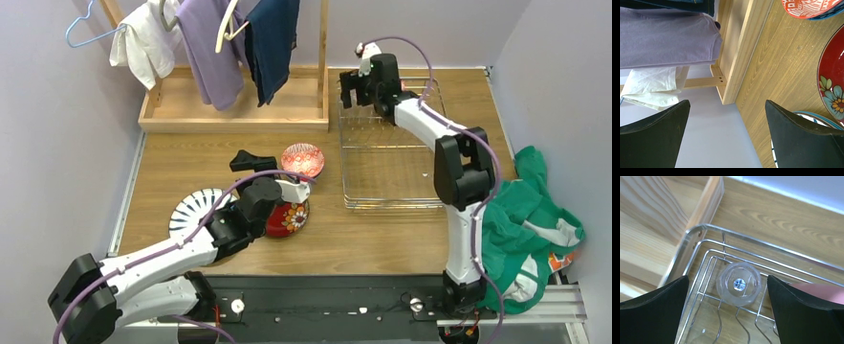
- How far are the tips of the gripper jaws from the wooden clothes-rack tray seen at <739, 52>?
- 0.268 m
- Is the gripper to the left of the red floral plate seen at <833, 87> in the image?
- yes
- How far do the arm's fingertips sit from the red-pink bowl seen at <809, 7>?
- 0.166 m
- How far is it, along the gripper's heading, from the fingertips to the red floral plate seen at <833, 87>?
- 0.037 m
